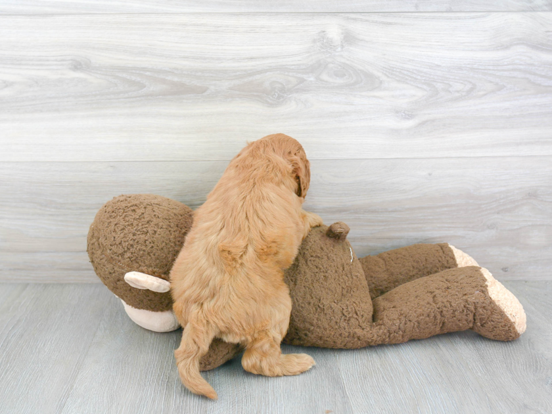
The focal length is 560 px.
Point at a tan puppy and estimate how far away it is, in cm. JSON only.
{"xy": [244, 262], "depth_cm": 61.6}
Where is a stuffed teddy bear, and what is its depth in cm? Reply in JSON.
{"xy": [310, 280], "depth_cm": 69.2}
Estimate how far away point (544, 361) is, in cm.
67.7
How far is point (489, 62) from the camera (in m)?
0.754
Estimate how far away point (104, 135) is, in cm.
78.9
